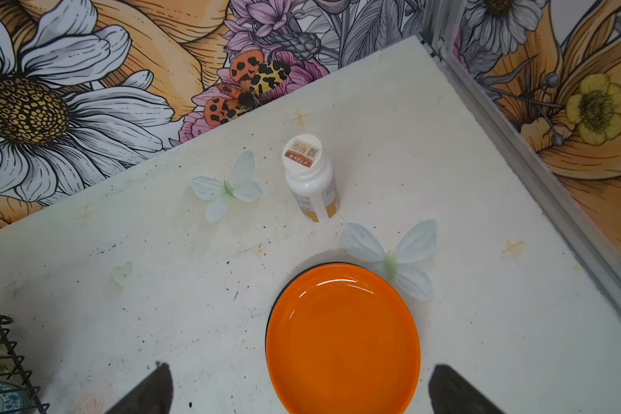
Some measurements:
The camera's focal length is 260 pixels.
The real width of the small white pill bottle is roughly 47 mm.
The scene depth at the small white pill bottle is 251 mm.
